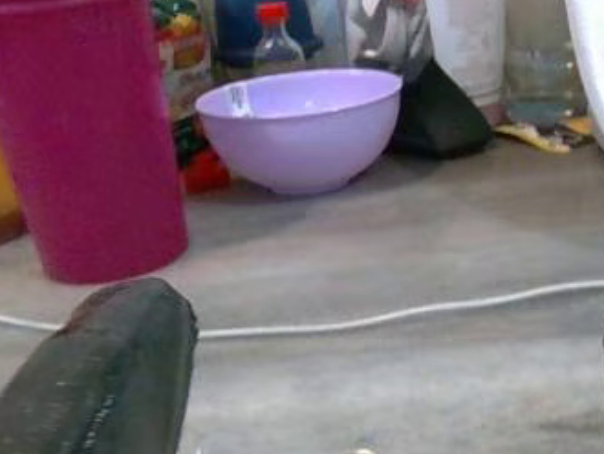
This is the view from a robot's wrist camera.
The surface at (134, 116) and the surface at (445, 304) are 19.0 centimeters apart.
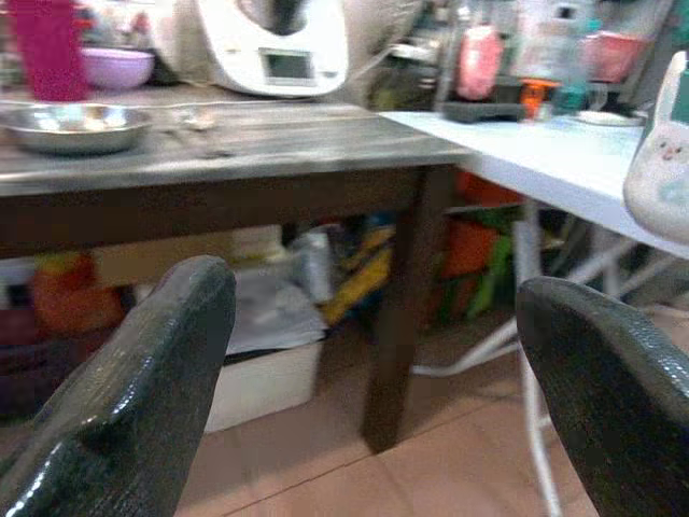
The surface at (141, 141) and the surface at (251, 409) are 72.9 centimeters apart.
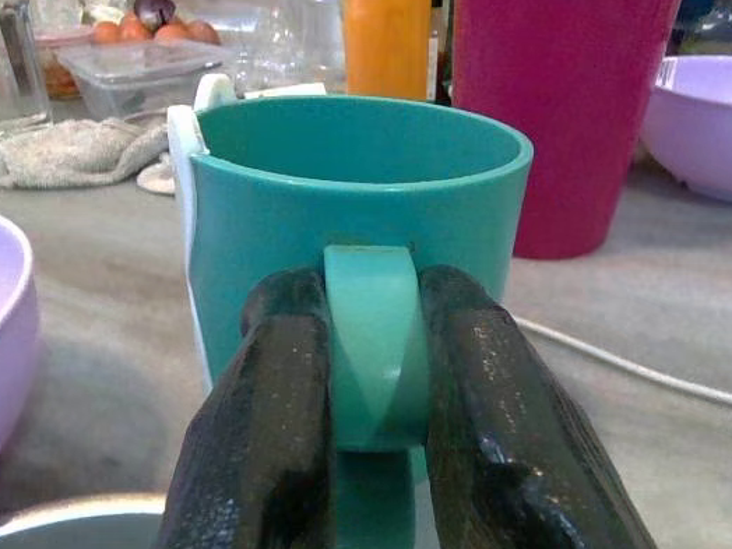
The surface at (668, 278) and the surface at (147, 274) are 24.3 centimeters apart.
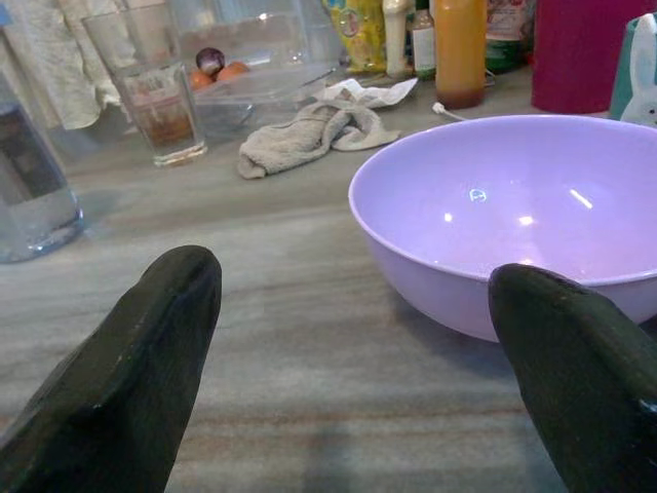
The surface at (27, 276) and the surface at (209, 286) are 28.6 centimeters apart.
